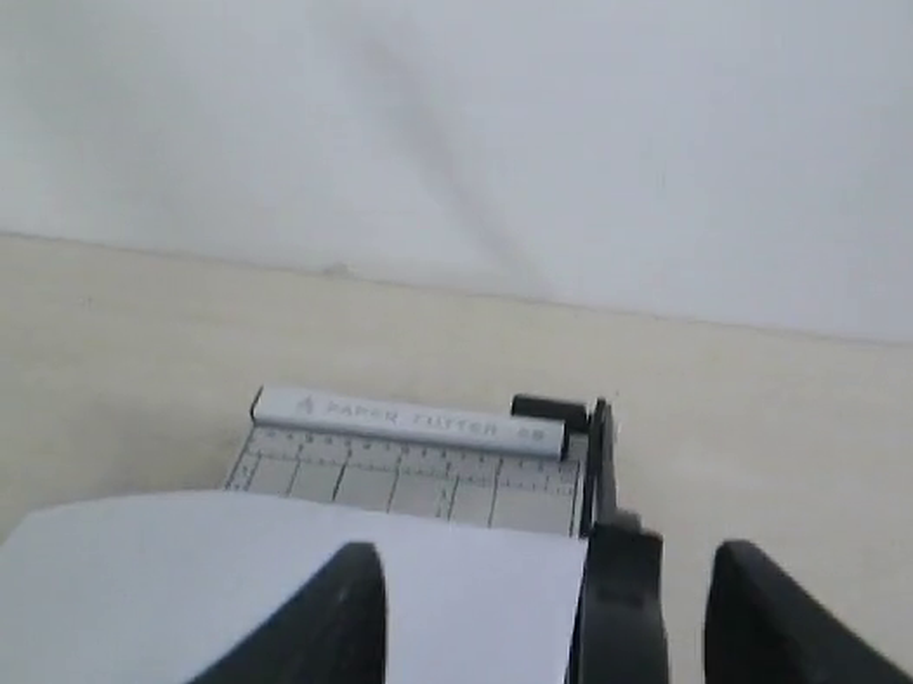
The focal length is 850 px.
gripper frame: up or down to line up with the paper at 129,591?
down
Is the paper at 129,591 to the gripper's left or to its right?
left
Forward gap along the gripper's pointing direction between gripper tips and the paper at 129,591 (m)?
0.231
